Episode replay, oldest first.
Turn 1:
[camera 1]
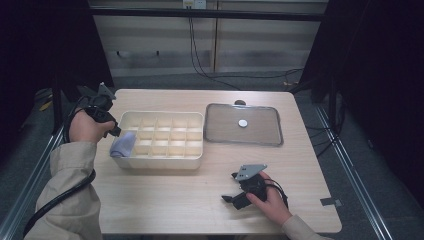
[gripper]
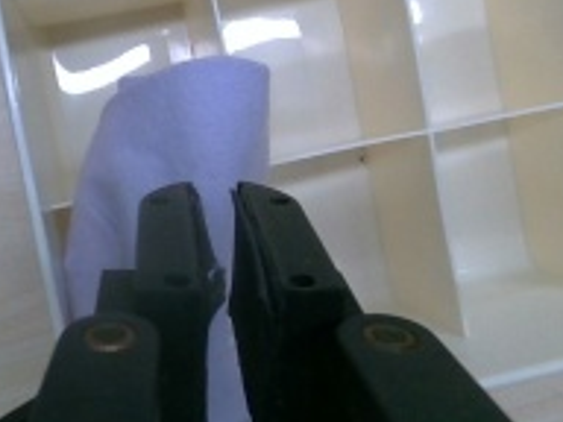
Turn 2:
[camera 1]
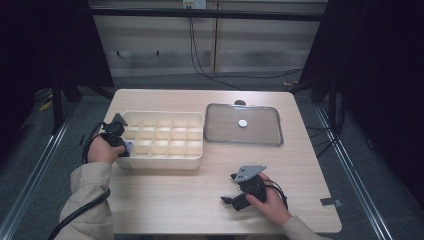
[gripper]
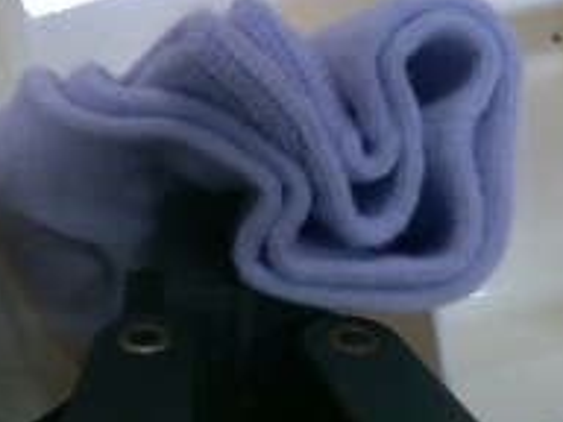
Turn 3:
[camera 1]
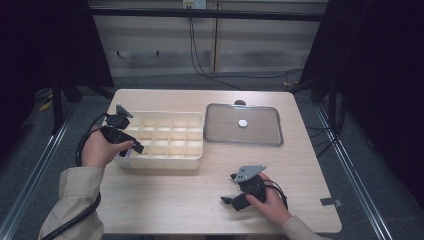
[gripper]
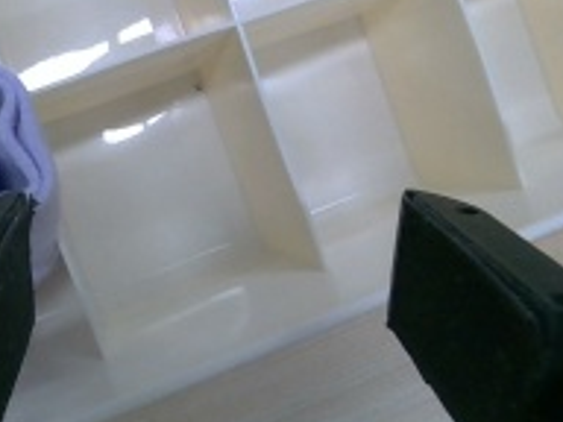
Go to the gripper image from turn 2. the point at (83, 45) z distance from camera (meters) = 0.117
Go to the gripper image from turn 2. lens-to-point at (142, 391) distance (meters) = 0.062
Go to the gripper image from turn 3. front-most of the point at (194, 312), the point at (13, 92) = point at (13, 92)
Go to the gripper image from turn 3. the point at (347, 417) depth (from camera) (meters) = 0.217
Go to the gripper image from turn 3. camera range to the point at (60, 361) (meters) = 0.149
